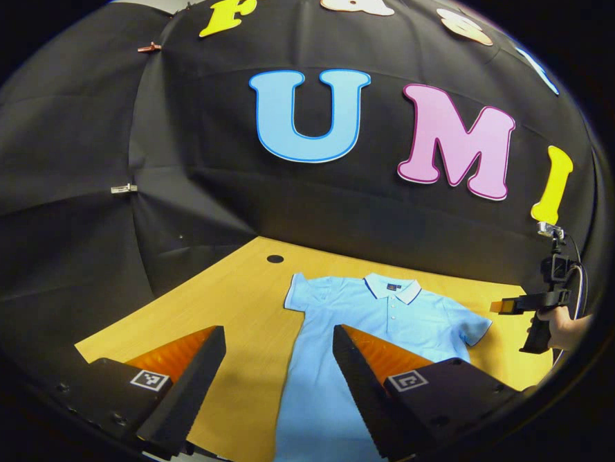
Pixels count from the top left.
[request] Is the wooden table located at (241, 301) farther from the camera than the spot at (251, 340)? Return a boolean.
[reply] True
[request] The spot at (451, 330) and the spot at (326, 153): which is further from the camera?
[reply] The spot at (326, 153).
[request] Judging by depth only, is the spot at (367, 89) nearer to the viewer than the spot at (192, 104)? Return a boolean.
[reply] True
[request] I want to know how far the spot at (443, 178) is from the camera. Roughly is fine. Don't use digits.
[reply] Nineteen inches.
